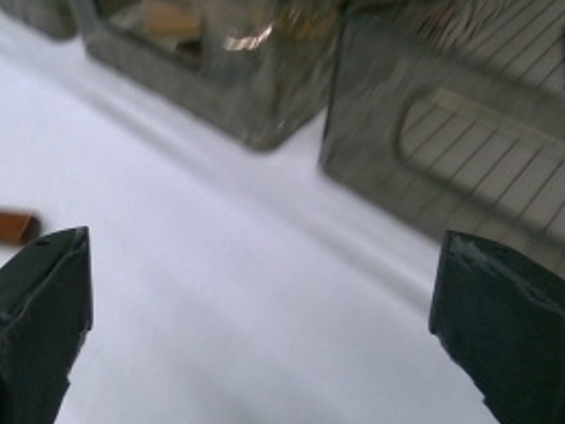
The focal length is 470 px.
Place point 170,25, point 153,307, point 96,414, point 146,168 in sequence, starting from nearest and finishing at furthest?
point 96,414 < point 153,307 < point 146,168 < point 170,25

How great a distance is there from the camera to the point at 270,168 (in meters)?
0.22

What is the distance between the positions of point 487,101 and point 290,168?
9.3 centimetres

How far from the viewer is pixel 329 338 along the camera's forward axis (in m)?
0.17

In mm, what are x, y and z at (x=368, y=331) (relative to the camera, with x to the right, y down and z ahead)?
(29, 42, 170)

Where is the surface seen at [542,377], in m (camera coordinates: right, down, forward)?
(0.038, 0.024, 0.075)

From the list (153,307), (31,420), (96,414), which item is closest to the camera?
(31,420)

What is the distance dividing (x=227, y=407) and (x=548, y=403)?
101mm

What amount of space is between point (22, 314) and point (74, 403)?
0.344ft

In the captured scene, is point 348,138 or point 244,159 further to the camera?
point 244,159

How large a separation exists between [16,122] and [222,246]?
14.2 centimetres

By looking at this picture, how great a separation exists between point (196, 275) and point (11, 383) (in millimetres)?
123

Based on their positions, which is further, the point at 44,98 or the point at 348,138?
the point at 44,98

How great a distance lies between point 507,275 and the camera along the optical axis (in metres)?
0.08

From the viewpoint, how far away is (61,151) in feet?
0.73

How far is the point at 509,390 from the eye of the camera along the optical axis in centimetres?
8.2

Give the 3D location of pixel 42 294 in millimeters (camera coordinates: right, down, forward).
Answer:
(-36, 13, 67)

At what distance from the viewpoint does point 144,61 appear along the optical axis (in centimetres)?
23.9

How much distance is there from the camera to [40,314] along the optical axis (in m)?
0.07

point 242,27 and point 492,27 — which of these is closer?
point 242,27

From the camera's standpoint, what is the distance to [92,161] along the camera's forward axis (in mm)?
219

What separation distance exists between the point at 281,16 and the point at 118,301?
4.86 inches

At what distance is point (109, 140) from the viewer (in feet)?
0.75
